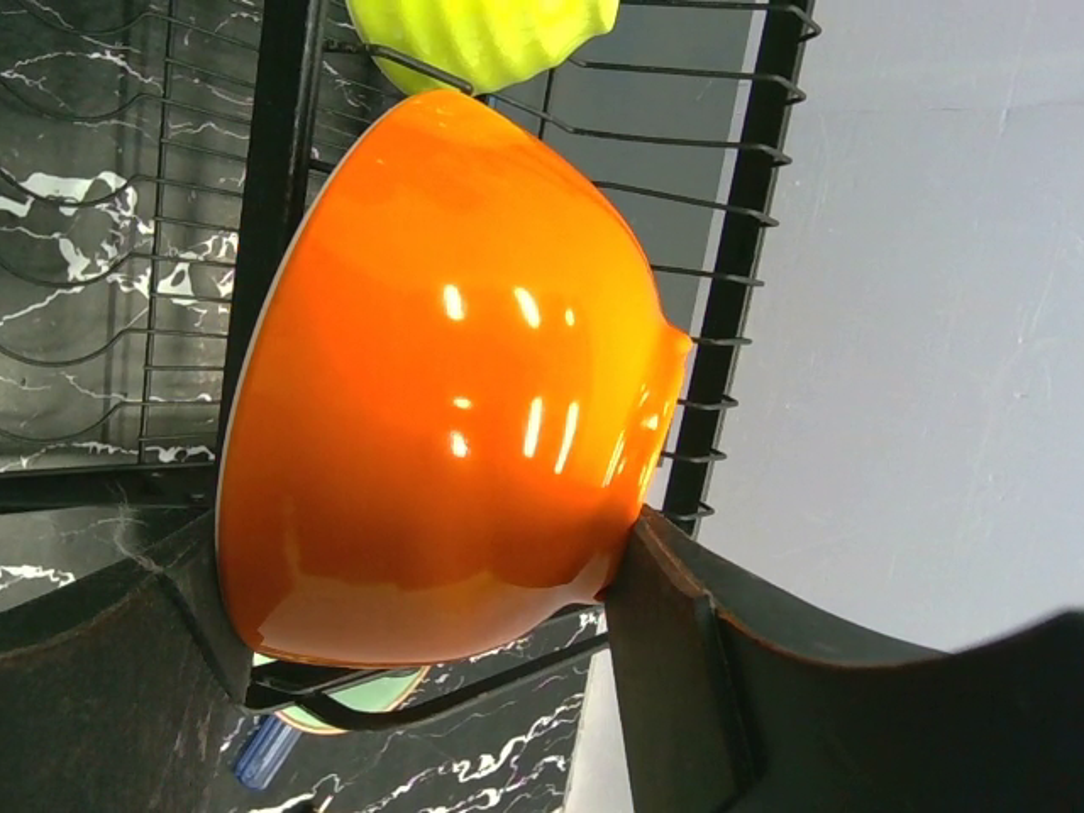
What width must the gripper clear to close on the orange bowl?

2.7 inches or so.

How far from the camera would you say the orange bowl is?

Roughly 4.1 inches.

